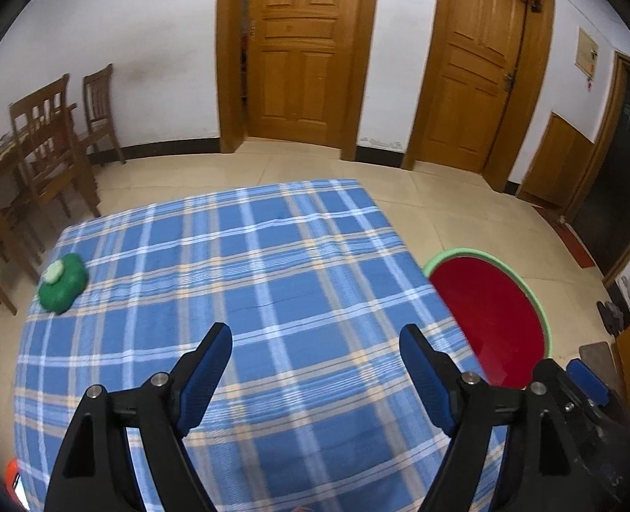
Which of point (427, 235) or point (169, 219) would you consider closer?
point (169, 219)

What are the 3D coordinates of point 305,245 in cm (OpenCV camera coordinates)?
(-1.2, -1.2, 31.1)

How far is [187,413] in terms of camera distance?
6.1 cm

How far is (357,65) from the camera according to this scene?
1.253 metres

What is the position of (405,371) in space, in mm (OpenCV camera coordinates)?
(81, 104, 206)

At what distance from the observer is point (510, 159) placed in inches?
60.05

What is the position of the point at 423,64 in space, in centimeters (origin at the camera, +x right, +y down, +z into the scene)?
(67.4, -120.1, 116.9)

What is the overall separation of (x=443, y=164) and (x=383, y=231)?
78.52 inches

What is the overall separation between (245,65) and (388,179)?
1.429 metres

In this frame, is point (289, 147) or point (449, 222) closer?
point (449, 222)

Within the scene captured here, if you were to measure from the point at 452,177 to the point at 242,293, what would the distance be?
2.018 m

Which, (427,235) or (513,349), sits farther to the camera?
(427,235)

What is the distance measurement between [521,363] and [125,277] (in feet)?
1.931

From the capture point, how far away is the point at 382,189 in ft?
4.925

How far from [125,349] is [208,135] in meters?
1.862

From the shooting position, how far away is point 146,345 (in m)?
0.202

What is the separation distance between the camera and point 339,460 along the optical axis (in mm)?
151

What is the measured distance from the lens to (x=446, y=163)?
188.7 cm

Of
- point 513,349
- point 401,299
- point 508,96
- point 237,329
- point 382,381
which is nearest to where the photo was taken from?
point 382,381

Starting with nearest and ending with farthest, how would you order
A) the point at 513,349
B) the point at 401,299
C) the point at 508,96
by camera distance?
the point at 401,299 → the point at 513,349 → the point at 508,96

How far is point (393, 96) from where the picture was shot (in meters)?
1.367

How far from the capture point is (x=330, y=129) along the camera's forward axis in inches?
70.27

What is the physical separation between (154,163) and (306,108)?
127.2 centimetres
